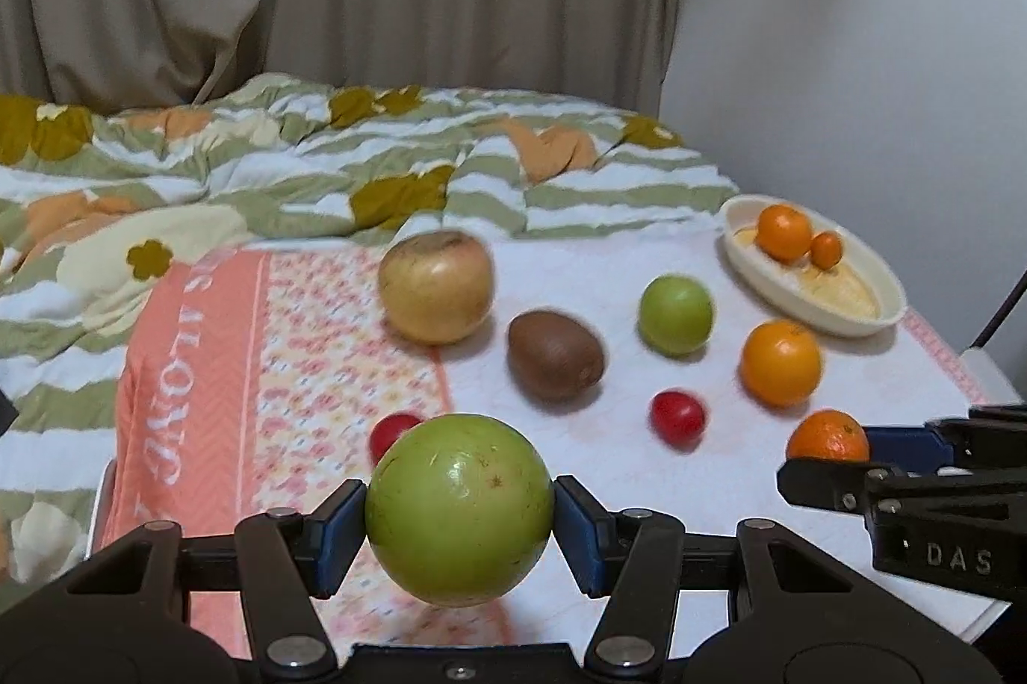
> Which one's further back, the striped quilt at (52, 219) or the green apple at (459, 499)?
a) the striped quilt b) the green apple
a) the striped quilt
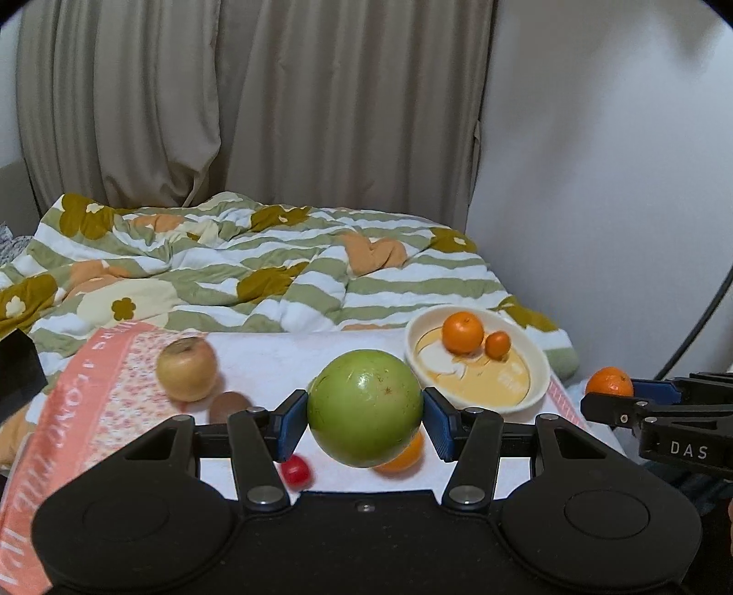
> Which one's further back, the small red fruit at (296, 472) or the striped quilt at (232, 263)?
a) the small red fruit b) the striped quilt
b) the striped quilt
